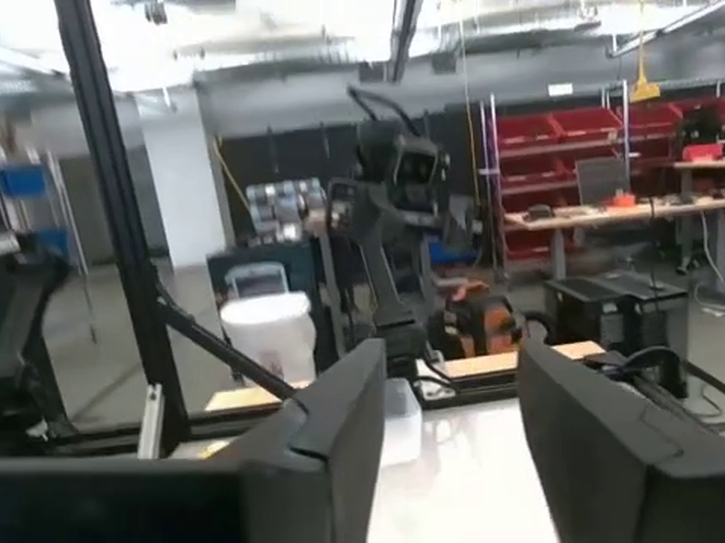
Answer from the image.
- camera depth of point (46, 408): 0.82 metres
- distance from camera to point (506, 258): 3.66 metres
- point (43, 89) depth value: 4.36 metres
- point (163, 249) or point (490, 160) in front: point (490, 160)
